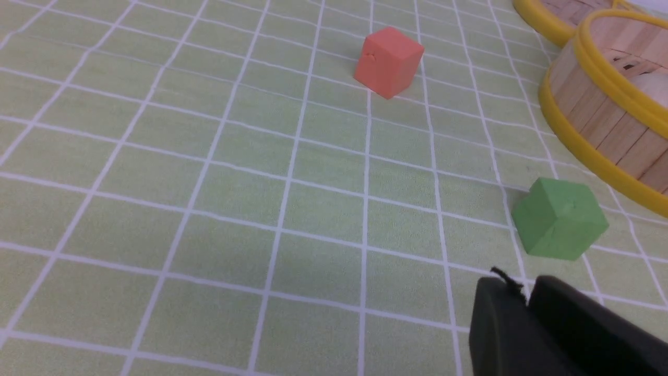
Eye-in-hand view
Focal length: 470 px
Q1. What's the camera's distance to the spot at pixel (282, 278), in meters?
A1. 0.232 m

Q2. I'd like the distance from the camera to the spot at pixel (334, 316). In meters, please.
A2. 0.225 m

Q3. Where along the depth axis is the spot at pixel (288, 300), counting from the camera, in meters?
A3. 0.224 m

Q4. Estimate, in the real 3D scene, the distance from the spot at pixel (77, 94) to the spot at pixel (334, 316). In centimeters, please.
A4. 20.2 cm

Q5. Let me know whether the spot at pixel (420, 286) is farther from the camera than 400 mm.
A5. no

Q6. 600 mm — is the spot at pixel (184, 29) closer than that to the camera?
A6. yes

